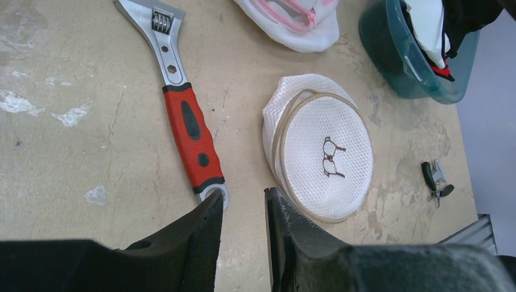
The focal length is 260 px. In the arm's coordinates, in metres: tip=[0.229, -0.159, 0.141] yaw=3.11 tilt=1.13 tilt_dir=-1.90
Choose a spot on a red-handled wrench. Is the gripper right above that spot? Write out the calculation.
Red-handled wrench: pixel (188, 130)
Going straight down, the gripper lands at: (183, 197)
Error right in the image ≈ -0.004 m
Error up in the image ≈ 0.064 m
Image right, in the arm's axes = (cos(yaw), sin(yaw)) = (cos(3.11), sin(3.11)) = (-1.000, 0.032)
Image up, in the arm's axes = (-sin(yaw), cos(yaw)) = (-0.032, -1.000)
Move = error right · image right + error up · image up = -0.004 · (-1.000, 0.032) + 0.064 · (-0.032, -1.000) = (0.002, -0.064) m
New position = tip + move = (0.229, -0.159) + (0.002, -0.064) = (0.231, -0.223) m
Length of the move = √(0.002² + (-0.064)²) = 0.064 m
Lined up (within 0.02 m)? 0.064 ≥ 0.02, so no
